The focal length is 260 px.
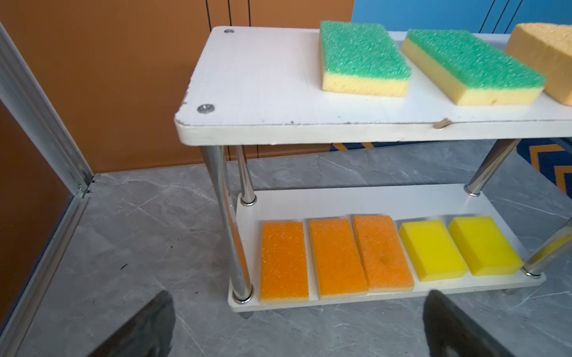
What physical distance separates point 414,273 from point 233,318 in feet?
0.958

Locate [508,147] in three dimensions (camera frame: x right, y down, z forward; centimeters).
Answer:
(38.2, -5.0, 41.8)

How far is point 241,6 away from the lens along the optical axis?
45.3 centimetres

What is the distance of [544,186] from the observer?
0.624 metres

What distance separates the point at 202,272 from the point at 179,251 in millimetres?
61

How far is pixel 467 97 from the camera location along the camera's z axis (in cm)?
19.0

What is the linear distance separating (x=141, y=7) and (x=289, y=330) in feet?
1.811

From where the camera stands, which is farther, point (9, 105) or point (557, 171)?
point (557, 171)

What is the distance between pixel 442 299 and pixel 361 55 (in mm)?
181

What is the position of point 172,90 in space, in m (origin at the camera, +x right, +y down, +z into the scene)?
(-0.237, -0.173, 0.542)

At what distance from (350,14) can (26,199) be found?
0.697m

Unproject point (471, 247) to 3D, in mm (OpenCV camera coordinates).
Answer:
(296, 102, 403)

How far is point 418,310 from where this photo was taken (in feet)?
1.416

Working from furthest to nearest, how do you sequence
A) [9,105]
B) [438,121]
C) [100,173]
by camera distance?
[100,173] → [9,105] → [438,121]

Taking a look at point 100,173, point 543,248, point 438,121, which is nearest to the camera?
point 438,121

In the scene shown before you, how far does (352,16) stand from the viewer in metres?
0.490

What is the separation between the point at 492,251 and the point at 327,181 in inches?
13.08

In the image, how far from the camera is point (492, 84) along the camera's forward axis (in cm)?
18.5

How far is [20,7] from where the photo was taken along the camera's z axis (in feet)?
1.360

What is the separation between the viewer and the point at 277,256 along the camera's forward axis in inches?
15.68

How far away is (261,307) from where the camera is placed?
1.242 feet

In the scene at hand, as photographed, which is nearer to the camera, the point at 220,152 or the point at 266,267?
the point at 220,152

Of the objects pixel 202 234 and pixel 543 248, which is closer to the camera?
pixel 543 248
